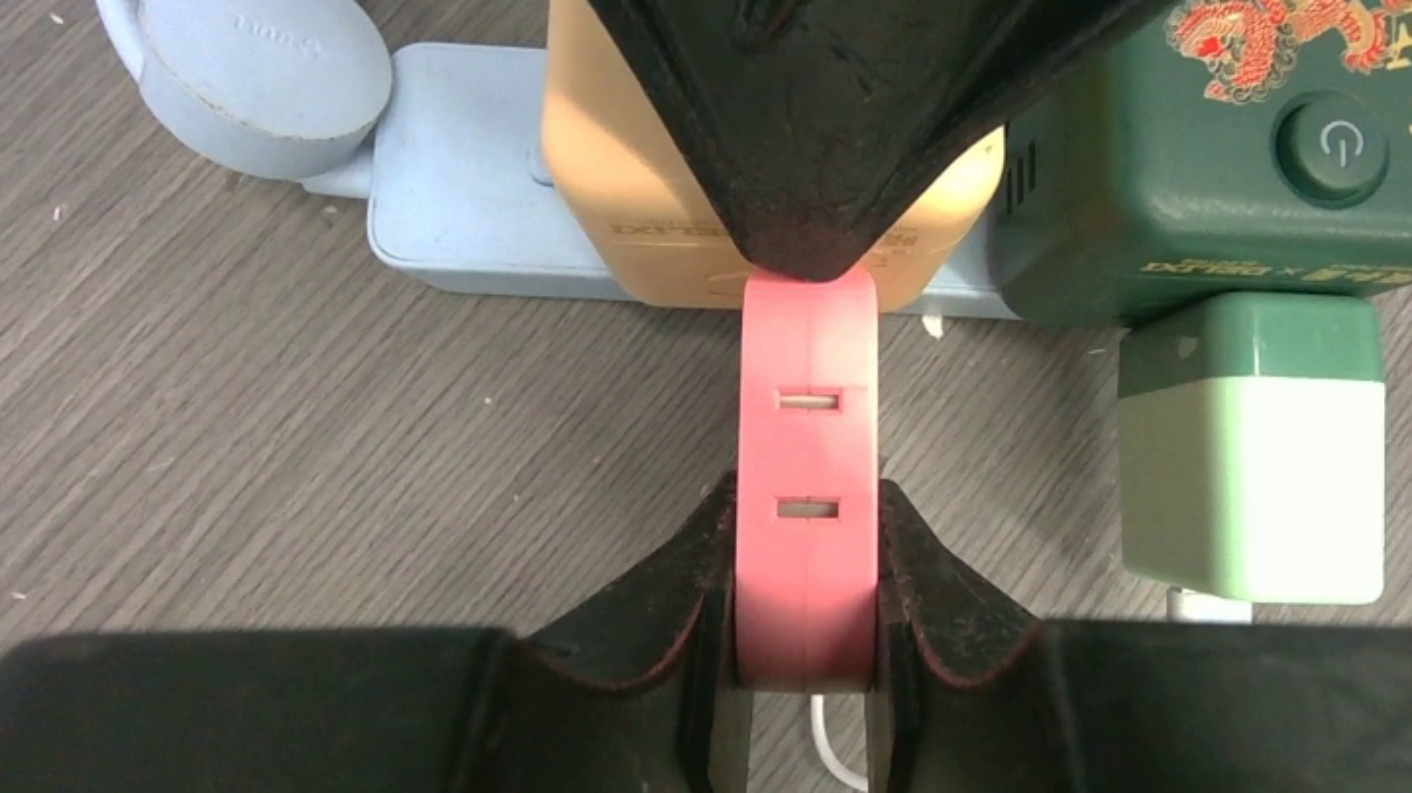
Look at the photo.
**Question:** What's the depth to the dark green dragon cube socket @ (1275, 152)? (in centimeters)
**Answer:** I'd say 10.6 centimeters.

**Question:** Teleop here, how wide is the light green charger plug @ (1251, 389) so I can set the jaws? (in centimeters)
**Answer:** Maybe 4.0 centimeters.

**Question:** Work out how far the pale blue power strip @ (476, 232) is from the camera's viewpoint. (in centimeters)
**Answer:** The depth is 15.3 centimeters.

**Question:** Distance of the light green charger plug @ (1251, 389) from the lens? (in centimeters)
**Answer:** 12.1 centimeters or so.

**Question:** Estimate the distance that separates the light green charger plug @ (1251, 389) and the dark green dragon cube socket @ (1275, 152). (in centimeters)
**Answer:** I'd say 3.4 centimeters.

